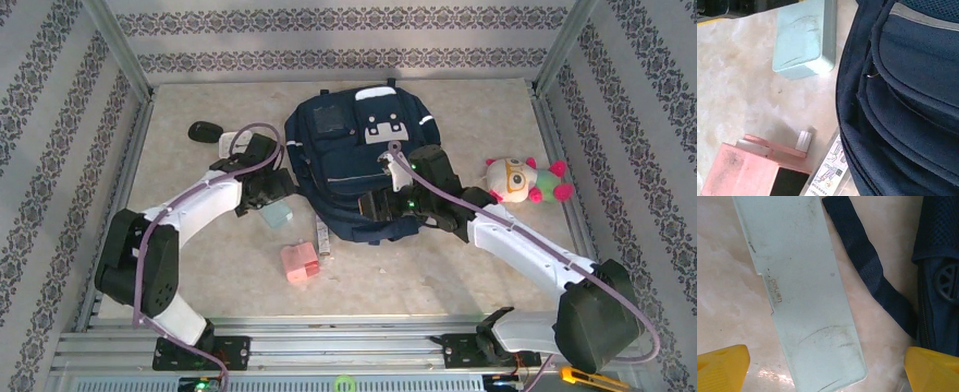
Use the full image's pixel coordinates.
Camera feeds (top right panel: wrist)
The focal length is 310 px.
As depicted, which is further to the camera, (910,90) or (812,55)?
(812,55)

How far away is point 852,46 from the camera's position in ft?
0.815

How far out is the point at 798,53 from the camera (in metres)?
0.323

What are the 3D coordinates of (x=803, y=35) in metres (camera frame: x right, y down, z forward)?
(-0.025, -0.065, 0.329)

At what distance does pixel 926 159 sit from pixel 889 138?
0.024 metres

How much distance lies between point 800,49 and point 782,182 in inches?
5.32

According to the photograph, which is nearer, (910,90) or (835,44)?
(910,90)

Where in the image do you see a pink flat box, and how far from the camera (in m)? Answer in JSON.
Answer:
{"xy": [744, 178], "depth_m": 0.265}

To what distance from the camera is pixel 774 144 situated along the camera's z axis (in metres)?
0.304

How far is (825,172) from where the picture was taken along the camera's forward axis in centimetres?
26.7

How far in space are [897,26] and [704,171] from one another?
0.298 m

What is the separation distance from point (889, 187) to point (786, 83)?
8.23 inches

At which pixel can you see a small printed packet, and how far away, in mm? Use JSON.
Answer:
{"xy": [827, 178], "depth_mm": 264}

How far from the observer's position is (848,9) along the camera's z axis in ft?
1.119

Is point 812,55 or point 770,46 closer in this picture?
point 812,55

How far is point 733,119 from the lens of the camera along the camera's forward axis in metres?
0.380

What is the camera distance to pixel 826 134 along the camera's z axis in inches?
11.91

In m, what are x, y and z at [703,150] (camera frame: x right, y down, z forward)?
(-0.149, 0.064, 0.390)

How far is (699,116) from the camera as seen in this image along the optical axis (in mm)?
416
